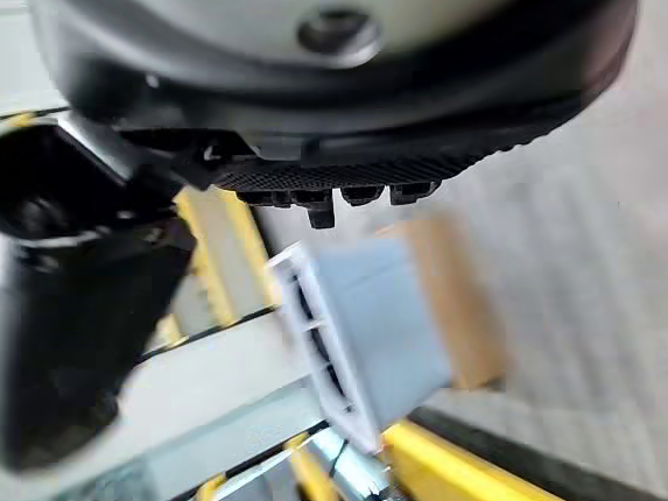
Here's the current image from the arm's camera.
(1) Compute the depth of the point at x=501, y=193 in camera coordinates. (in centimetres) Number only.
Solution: 81.1
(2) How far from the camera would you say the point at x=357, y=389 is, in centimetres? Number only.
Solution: 77.1
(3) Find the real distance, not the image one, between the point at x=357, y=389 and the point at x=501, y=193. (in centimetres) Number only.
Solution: 54.1
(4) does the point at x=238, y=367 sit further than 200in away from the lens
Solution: No.
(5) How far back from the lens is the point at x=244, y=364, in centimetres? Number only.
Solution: 266.8
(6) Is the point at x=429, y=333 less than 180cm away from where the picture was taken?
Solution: Yes.
